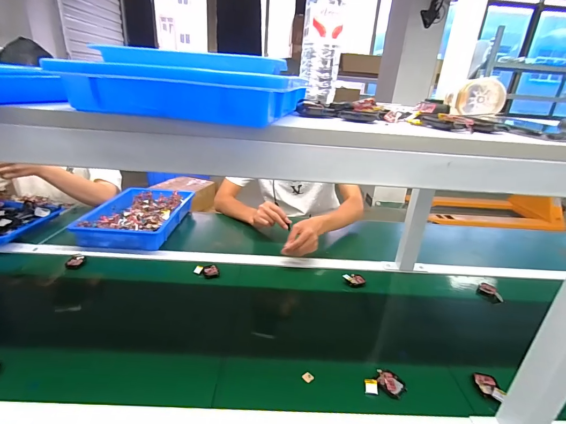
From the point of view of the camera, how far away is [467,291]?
2.566 ft

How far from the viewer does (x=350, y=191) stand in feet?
3.37

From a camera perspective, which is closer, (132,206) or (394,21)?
(132,206)

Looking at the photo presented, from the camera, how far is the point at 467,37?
62.8cm

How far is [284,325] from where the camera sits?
1.11 meters

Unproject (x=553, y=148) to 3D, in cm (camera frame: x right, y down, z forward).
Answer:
(28.9, -6.8, 32.8)

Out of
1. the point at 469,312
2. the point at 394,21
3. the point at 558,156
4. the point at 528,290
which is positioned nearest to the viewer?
the point at 558,156

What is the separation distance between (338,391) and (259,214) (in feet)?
1.73

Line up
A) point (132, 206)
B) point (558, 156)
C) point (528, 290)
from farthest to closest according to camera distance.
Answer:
1. point (132, 206)
2. point (528, 290)
3. point (558, 156)

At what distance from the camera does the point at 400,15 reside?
7.528 ft

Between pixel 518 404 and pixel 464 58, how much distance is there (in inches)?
24.65

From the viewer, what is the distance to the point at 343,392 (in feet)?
1.61

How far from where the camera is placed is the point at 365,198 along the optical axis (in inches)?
111.52

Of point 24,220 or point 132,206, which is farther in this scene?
point 132,206

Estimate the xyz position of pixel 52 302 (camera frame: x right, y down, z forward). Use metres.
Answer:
(-0.810, 0.320, 1.081)

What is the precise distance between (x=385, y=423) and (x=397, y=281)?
47.6 centimetres

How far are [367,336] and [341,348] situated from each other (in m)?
0.10

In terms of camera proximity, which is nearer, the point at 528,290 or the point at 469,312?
the point at 528,290

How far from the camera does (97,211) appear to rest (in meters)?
0.92

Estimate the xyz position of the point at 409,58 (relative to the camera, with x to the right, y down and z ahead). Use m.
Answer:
(0.936, -1.134, 2.268)

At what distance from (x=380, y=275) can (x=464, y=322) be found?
9.22 inches

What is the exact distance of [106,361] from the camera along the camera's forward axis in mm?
473

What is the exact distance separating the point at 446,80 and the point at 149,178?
2530 millimetres
